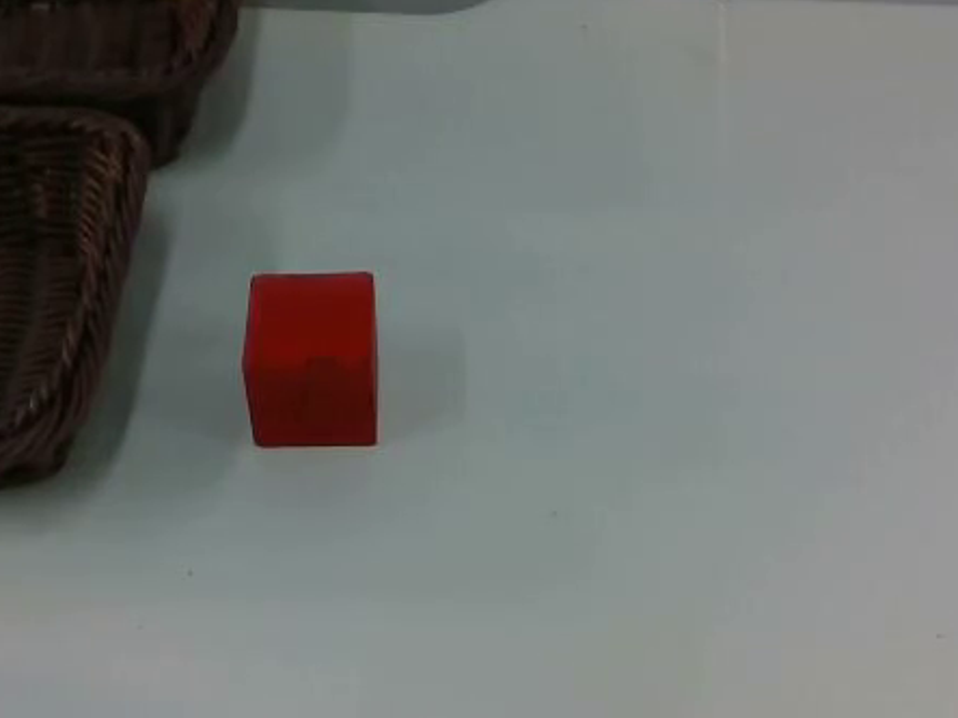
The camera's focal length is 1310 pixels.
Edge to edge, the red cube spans 4.8cm.
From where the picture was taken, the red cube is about 49.3cm away.
